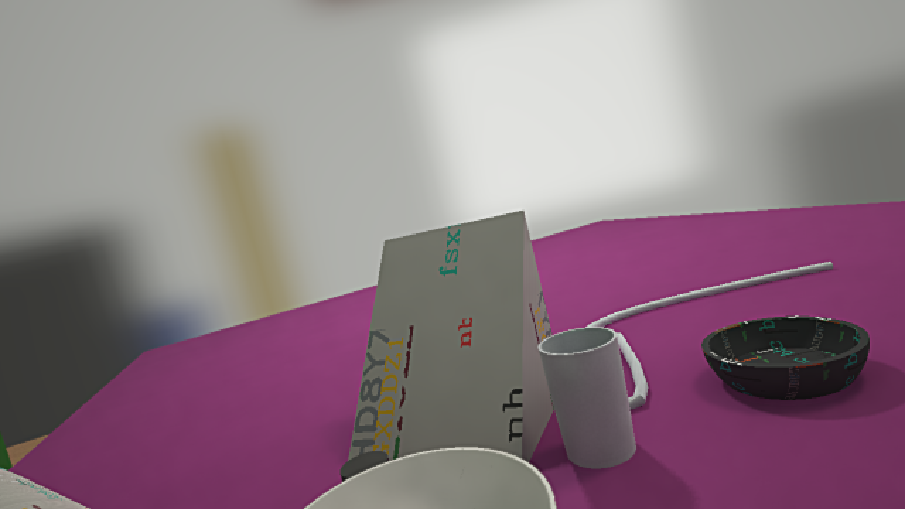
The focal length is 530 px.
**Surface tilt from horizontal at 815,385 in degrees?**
64°

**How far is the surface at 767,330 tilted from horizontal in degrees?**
76°

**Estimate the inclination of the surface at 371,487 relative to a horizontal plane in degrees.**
84°

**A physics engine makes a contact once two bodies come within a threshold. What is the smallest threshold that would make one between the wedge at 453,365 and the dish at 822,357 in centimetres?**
8cm

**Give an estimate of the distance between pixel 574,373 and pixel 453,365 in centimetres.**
7cm

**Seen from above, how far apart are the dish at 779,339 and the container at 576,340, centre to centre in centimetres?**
10cm

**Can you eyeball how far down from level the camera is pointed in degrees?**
6°

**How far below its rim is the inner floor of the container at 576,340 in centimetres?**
5cm

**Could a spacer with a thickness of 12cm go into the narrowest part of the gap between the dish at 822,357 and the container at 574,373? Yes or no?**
no

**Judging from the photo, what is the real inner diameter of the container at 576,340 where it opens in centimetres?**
3cm

